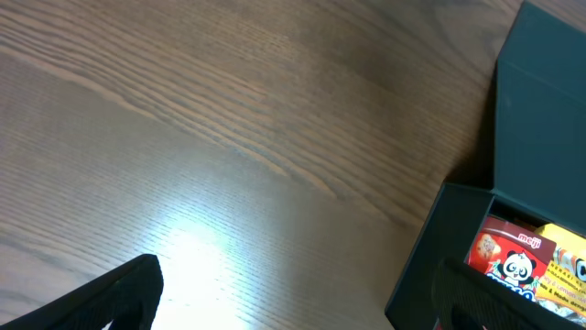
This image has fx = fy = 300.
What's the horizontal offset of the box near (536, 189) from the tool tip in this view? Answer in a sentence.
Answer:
That's 24.6 cm right.
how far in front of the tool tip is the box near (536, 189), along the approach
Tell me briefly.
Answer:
18.9 cm more.
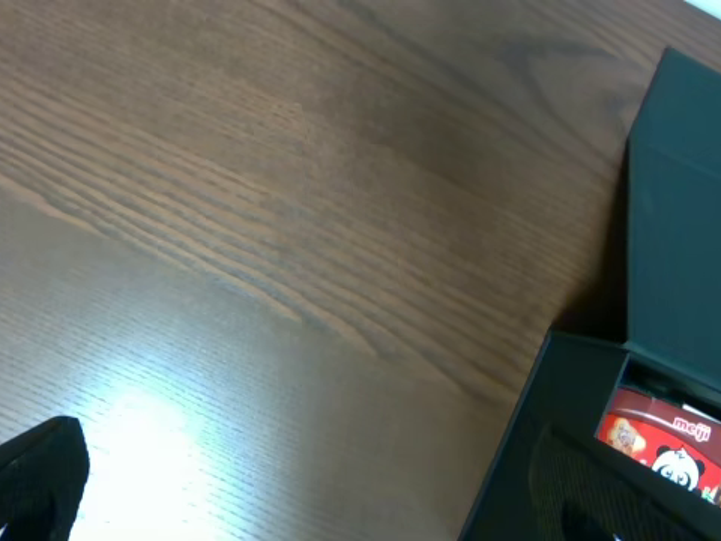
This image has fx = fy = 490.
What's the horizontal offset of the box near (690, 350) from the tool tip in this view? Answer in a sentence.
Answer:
That's 24.2 cm right.
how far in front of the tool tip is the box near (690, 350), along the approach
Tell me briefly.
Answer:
18.0 cm more.
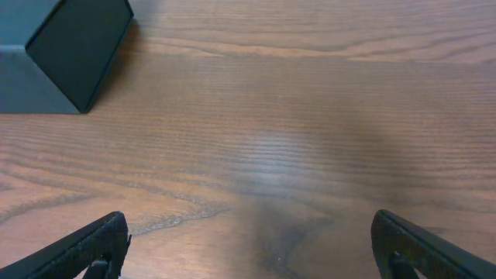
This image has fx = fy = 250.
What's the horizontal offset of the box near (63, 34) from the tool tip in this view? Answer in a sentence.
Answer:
That's 16.6 cm left.
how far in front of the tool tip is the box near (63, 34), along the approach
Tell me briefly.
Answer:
17.1 cm more.
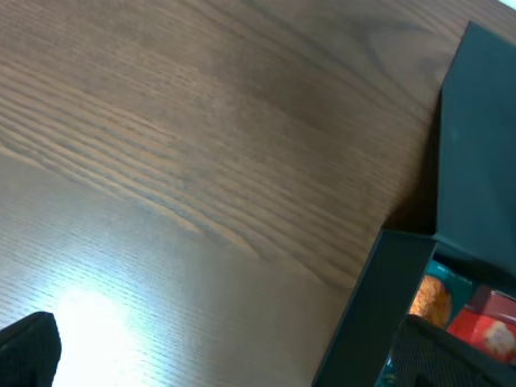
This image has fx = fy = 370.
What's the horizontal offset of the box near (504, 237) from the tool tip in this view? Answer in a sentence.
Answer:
That's 25.1 cm right.
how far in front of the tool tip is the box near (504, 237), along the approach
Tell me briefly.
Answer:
20.5 cm more.
